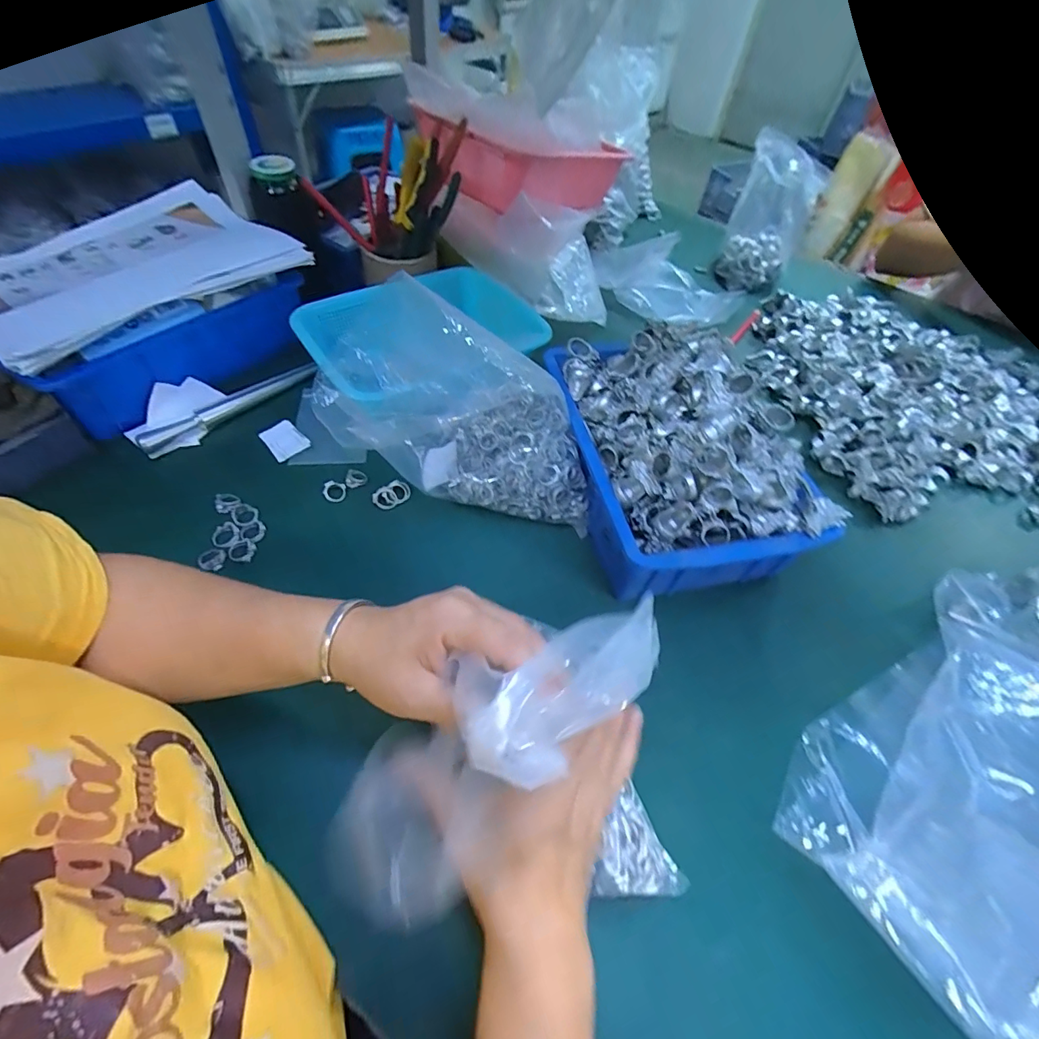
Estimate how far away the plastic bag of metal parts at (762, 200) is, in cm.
78.4
